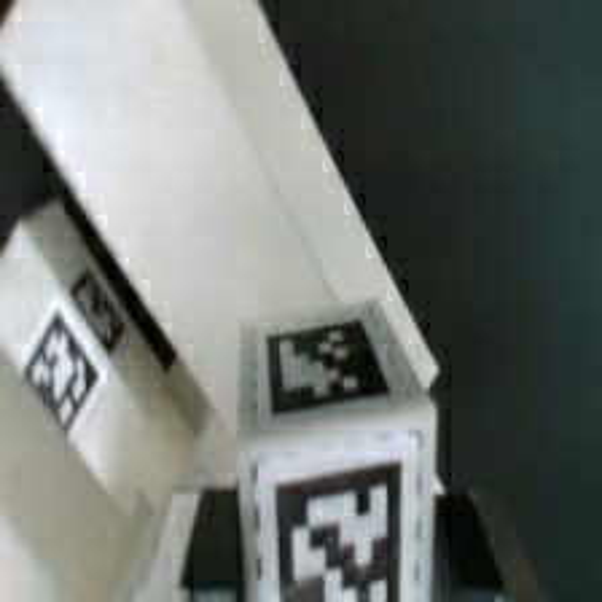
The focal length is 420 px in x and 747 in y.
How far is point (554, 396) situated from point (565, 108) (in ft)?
0.269

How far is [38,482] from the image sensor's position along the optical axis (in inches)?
4.82

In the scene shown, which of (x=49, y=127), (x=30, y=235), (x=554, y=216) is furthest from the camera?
(x=554, y=216)

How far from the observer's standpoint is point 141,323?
7.42 inches

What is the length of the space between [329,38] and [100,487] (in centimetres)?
13.3

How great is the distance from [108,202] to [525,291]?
0.622 ft

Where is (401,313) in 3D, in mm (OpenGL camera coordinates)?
(40, -4, -175)

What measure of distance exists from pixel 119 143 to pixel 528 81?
17.7 cm

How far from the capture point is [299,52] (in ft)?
0.603

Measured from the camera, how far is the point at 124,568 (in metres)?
0.131

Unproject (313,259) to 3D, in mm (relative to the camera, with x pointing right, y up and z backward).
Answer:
(2, 6, -118)

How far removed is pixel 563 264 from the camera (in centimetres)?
21.1

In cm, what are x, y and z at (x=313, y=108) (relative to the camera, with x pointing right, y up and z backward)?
(0.3, 4.7, -18.8)

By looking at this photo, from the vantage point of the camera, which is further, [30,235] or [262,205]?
[30,235]

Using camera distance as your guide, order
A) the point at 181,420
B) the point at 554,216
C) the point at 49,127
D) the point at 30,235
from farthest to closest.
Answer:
the point at 554,216 > the point at 181,420 > the point at 30,235 > the point at 49,127

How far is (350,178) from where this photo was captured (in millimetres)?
194

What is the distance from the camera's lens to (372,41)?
0.611 feet

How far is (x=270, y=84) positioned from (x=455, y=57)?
0.292 feet

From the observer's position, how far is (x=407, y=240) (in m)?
0.201

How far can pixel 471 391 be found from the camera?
0.216 metres

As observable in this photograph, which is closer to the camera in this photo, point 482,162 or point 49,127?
point 49,127

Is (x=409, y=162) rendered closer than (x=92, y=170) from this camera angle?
No

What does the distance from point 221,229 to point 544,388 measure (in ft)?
0.605
